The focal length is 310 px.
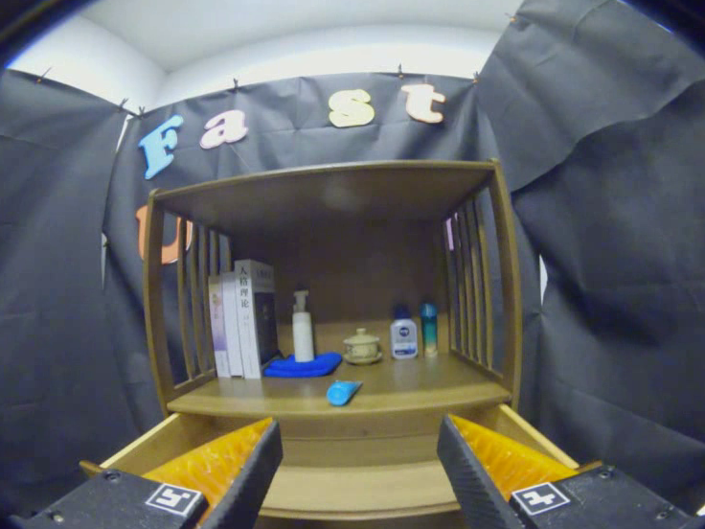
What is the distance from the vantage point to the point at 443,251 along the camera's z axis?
724 millimetres

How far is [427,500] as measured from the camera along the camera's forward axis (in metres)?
0.253

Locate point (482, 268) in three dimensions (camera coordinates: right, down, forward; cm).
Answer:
(21.6, 0.4, 48.6)

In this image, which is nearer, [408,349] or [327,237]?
[408,349]

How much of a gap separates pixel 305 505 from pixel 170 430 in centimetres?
23.6

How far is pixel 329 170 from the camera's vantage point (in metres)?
0.424

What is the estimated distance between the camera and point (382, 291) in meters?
0.735

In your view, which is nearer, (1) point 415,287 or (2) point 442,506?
(2) point 442,506

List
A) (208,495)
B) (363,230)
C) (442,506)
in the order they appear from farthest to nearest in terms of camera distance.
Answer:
(363,230) → (442,506) → (208,495)

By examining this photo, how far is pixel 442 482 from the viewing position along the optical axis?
291 mm

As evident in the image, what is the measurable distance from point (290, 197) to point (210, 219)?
19.5 centimetres

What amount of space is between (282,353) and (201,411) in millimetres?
356

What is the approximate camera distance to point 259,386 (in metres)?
0.499

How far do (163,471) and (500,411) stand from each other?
0.419m

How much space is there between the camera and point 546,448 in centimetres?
21.7

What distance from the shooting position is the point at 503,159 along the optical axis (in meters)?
1.121

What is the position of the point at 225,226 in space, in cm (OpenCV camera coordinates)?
(-28.4, -10.4, 64.9)

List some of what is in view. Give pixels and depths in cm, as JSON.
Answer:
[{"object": "pump bottle", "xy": [303, 327], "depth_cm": 68.3}, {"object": "lidded cup", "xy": [363, 345], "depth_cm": 64.5}, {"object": "countertop", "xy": [414, 392], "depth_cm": 42.9}, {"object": "open drawer", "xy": [356, 483], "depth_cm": 31.6}]
